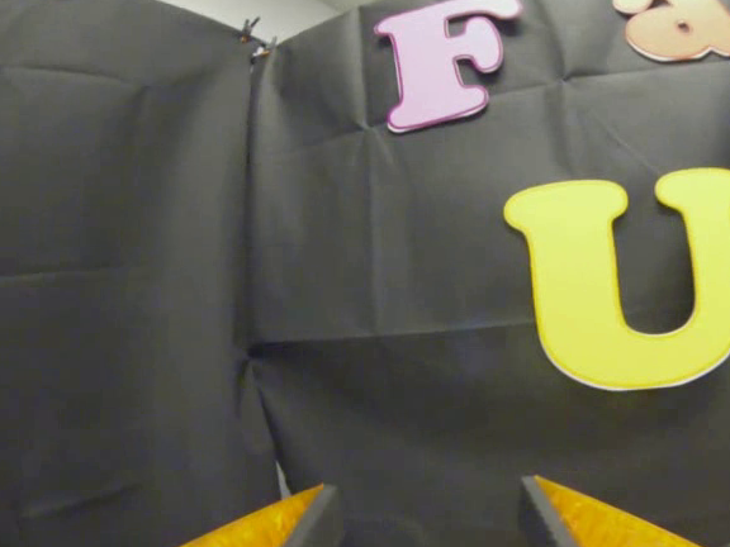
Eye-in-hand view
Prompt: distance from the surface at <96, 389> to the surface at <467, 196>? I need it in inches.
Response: About 27 inches

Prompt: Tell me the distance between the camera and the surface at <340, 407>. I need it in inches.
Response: About 27 inches

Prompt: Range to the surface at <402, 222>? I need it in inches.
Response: About 27 inches

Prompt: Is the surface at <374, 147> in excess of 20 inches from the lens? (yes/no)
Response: Yes

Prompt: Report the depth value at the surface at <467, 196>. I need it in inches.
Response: About 24 inches

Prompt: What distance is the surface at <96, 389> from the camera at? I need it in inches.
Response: About 21 inches

